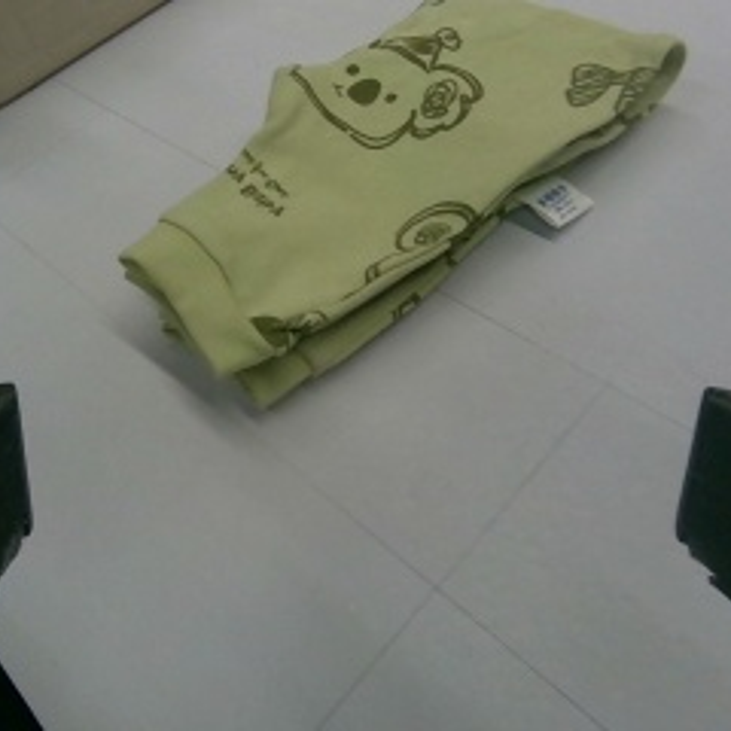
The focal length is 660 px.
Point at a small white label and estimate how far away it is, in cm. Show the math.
Location: (561, 205)
Edges: (540, 184), (574, 218)
Size in the image = √((574 - 540)² + (218 - 184)²) = 48 px
Physical size ≈ 2.0 cm
Distance = focal length × physical size / size in the image = 660 × 2.0 / 48 = 27.5 cm
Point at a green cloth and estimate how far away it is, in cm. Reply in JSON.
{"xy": [306, 251], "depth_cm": 24.5}
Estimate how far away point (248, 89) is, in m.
0.364
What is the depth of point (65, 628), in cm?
21.1
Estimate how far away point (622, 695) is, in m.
0.174
